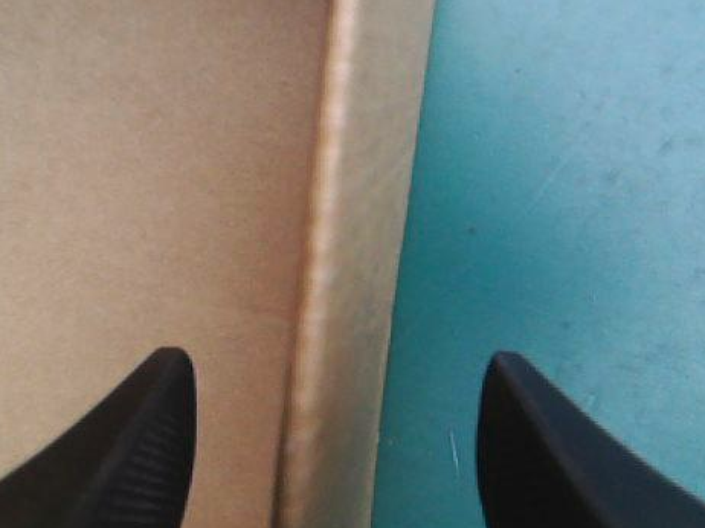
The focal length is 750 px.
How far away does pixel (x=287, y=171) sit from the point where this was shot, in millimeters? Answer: 182
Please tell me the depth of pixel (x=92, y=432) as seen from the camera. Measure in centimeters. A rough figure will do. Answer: 9
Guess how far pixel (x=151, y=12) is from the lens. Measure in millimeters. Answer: 179
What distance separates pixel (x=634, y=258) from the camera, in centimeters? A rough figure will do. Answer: 18
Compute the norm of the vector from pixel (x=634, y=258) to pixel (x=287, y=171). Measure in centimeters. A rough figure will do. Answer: 8
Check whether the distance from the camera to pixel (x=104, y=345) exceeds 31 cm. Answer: Nope
